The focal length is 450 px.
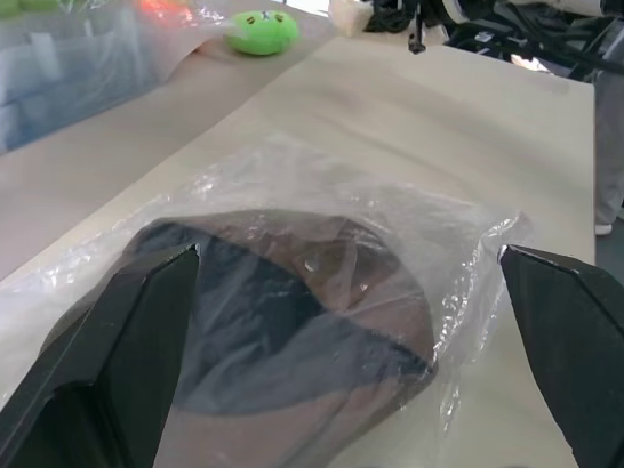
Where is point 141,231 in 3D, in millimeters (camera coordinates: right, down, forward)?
(-121, -2, 319)

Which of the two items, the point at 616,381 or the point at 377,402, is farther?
the point at 377,402

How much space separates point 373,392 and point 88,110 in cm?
36.9

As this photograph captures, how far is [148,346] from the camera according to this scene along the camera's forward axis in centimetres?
7.2

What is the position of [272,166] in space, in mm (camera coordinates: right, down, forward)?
(-35, -61, 404)

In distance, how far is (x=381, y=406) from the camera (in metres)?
0.243

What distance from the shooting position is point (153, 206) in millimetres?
348

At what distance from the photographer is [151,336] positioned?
0.074 metres

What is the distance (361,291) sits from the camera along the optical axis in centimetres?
28.5

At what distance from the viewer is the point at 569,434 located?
0.075m

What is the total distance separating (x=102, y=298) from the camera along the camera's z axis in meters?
0.073

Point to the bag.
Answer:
(463, 250)

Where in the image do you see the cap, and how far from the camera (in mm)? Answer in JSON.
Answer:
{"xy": [292, 306], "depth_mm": 269}

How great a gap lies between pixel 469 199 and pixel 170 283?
35.8 cm

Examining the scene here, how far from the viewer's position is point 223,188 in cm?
37.1

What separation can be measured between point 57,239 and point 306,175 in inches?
7.88

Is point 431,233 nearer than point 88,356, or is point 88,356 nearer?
point 88,356

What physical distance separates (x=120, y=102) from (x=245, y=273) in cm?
28.4

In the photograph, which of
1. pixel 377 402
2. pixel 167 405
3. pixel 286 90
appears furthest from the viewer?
pixel 286 90
